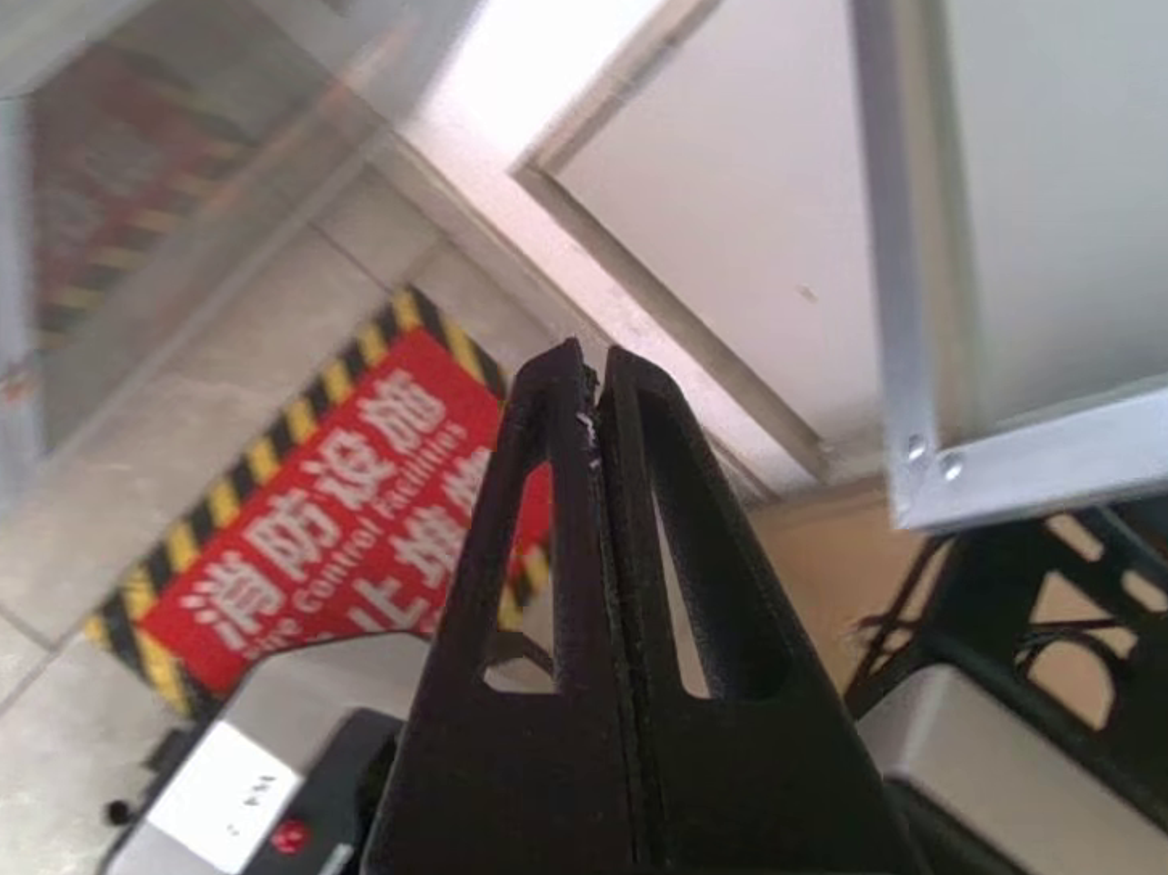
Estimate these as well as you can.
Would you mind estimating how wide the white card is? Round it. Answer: About 0.10 m.
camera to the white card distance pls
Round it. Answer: About 0.95 m.
